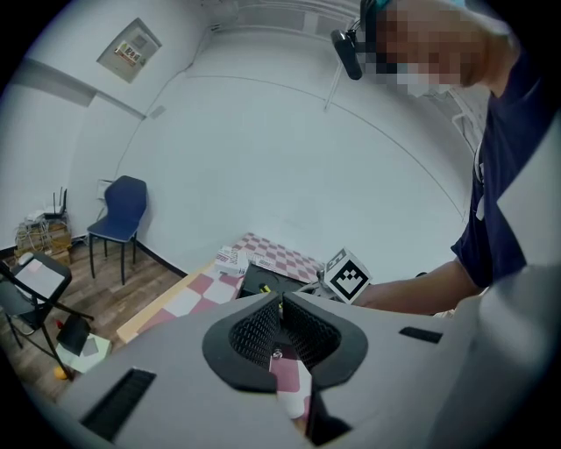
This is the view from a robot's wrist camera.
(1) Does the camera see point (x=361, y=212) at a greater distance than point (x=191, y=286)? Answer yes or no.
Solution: Yes.
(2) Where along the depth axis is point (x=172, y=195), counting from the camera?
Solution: It's about 105.5 cm away.
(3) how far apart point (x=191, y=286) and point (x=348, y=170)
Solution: They're about 125.7 cm apart.
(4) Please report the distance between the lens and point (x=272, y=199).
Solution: Approximately 105.4 cm.
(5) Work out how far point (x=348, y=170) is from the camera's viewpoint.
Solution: It's 100.9 cm away.
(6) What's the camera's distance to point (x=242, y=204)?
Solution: It's about 106.3 cm away.
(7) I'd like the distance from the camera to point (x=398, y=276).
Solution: 117.8 cm.
